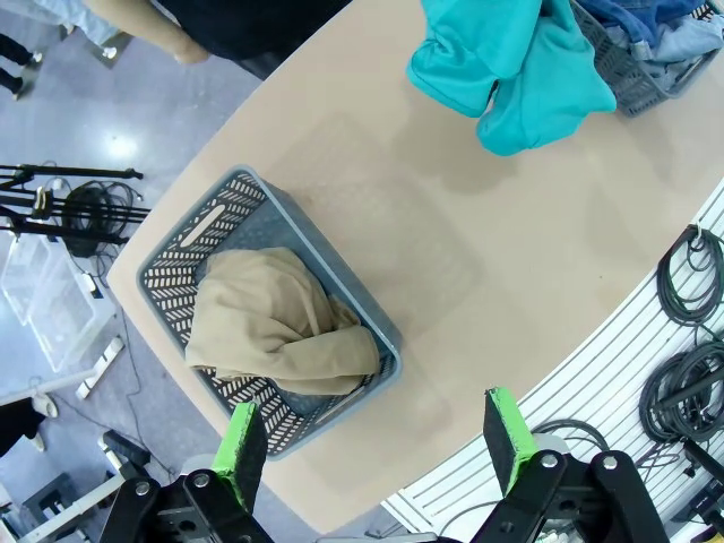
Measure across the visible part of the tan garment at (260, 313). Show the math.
True span ≈ 21.9 cm
Opposite edges: (195, 301), (372, 336)
Apparent span = sqrt((372 - 195)^2 + (336 - 301)^2) = 180 px
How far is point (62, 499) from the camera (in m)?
1.90
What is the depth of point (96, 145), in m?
1.67
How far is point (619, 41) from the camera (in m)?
0.35
